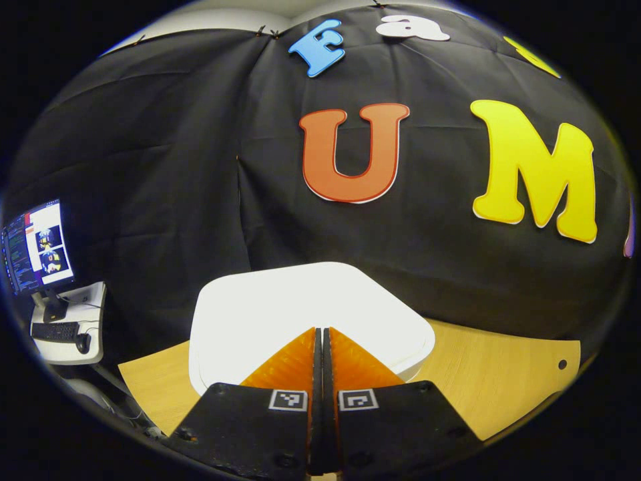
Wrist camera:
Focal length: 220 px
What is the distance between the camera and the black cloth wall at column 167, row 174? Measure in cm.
55.7 cm
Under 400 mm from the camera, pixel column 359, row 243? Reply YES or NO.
NO
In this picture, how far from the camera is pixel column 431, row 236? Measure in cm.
40.6 cm
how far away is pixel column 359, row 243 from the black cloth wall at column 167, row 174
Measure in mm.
674 mm
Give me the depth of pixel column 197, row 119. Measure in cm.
54.6 cm
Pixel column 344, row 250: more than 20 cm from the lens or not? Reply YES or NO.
YES
